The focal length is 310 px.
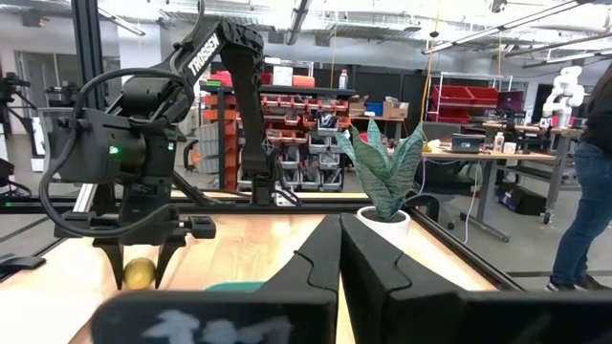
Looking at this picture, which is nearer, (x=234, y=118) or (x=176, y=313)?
(x=176, y=313)

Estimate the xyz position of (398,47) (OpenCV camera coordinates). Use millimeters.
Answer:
(1453, -2015, 4926)

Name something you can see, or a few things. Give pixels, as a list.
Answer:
- person (583, 191)

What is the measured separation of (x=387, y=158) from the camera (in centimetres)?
50.4

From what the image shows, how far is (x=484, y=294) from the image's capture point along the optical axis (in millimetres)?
35

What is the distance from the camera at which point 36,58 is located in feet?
14.076

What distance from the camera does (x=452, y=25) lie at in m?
4.784

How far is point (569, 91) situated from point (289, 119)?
9.095ft

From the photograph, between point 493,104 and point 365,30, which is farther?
point 365,30

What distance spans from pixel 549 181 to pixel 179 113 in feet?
12.590

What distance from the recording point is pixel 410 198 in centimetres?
78.2

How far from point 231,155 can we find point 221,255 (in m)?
2.279

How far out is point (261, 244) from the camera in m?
0.586

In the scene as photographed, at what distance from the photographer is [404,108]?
4.607 meters

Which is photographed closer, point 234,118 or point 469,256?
point 469,256

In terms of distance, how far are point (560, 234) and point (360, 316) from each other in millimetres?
3642

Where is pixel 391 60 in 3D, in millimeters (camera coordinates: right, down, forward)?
(1349, -1806, 4945)

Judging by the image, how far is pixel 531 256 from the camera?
238.5 centimetres
